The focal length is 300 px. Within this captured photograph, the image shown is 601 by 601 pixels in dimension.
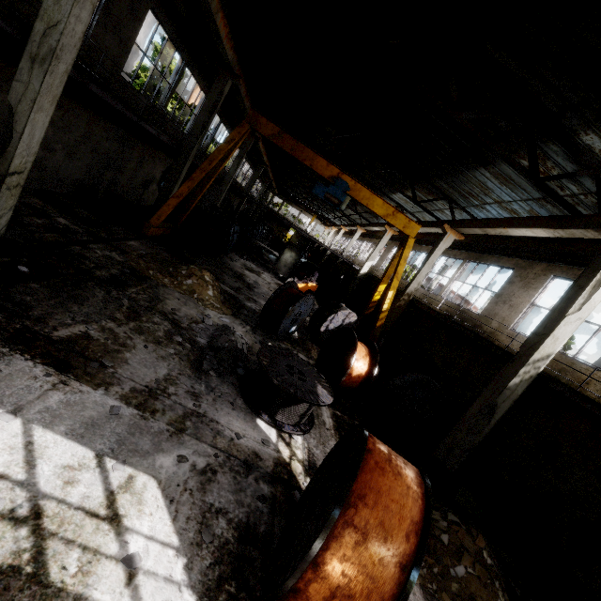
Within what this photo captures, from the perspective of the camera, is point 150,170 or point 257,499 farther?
point 150,170

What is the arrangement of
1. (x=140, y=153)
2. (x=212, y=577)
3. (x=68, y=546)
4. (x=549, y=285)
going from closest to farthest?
1. (x=68, y=546)
2. (x=212, y=577)
3. (x=549, y=285)
4. (x=140, y=153)

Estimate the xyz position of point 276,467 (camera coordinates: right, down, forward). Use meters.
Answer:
(-0.43, 2.97, 5.35)

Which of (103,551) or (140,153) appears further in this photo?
(140,153)

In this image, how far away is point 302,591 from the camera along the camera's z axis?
9.12 ft

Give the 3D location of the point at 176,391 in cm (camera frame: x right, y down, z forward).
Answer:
(-232, 169, 561)

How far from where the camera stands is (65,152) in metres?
11.0

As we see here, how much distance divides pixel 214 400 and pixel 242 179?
39.2m

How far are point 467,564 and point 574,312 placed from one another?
5981mm

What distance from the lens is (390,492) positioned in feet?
10.1

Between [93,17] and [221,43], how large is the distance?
153 inches

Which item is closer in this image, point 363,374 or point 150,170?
point 363,374

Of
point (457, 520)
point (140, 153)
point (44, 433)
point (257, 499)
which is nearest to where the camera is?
point (44, 433)

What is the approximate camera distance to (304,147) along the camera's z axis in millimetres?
13383

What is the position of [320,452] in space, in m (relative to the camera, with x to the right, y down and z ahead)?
(0.44, 3.27, 6.48)

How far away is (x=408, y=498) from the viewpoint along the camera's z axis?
3.11 meters

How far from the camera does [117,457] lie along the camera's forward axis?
3893 mm

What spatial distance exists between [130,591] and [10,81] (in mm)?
11779

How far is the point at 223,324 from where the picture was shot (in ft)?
29.8

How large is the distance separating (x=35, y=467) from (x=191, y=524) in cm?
186

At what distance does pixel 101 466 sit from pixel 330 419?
5508mm

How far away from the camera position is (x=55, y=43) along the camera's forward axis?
5.48 meters

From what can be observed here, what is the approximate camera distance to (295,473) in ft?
17.9
